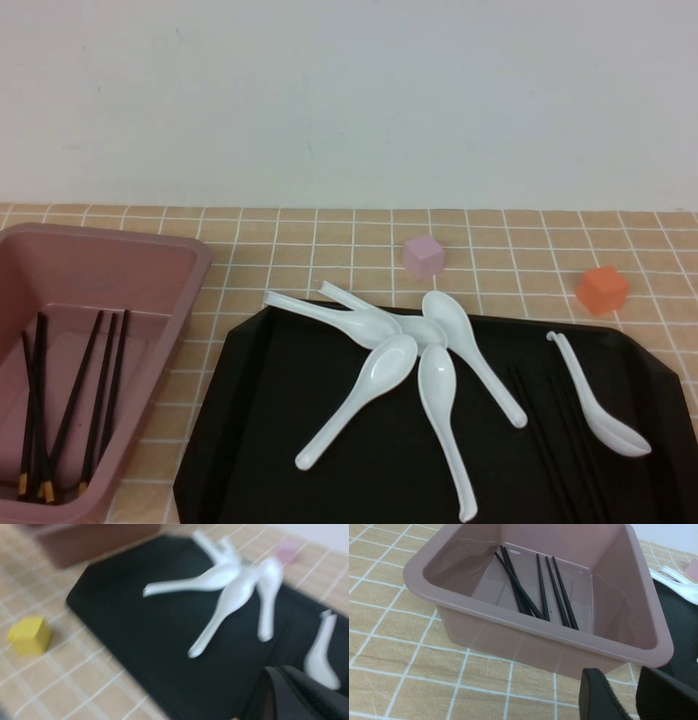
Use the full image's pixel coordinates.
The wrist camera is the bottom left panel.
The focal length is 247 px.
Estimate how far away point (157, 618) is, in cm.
38.2
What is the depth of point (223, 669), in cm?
32.3
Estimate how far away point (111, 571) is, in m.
0.434
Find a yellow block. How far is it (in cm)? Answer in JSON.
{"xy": [29, 634], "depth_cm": 31.9}
